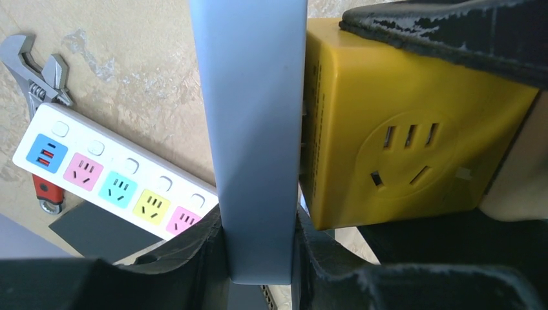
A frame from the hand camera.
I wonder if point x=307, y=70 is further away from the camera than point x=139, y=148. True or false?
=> False
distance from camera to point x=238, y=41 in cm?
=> I'd estimate 6.4 centimeters.
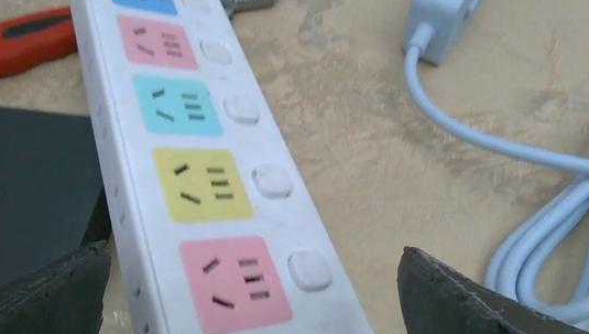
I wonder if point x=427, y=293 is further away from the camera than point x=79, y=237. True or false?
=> False
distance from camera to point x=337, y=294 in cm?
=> I'd estimate 17.4 centimeters.
